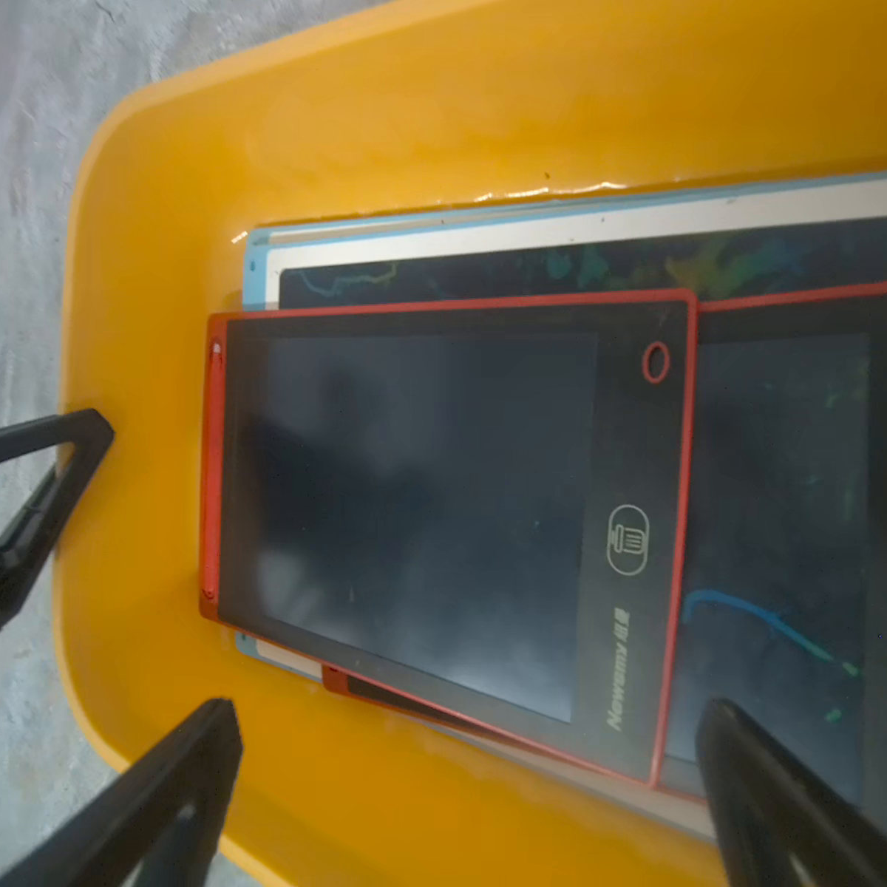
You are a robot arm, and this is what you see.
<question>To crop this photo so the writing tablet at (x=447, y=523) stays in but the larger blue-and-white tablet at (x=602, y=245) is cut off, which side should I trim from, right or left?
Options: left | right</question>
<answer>right</answer>
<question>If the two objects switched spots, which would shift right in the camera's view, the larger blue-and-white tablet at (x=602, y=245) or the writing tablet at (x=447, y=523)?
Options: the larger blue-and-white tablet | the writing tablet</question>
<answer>the writing tablet</answer>
